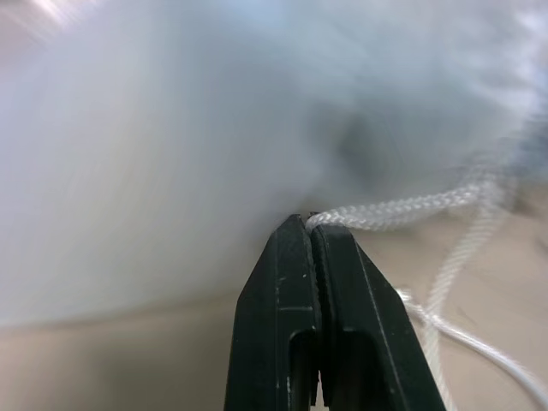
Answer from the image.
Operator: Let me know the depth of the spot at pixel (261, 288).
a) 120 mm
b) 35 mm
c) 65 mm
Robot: c
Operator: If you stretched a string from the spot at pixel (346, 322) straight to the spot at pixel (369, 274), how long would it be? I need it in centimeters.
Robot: 1.4 cm
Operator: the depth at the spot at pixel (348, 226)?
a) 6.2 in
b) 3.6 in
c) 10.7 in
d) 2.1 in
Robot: b
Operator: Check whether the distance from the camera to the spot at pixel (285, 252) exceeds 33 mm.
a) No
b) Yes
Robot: b
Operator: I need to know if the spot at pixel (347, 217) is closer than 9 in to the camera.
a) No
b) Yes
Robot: b
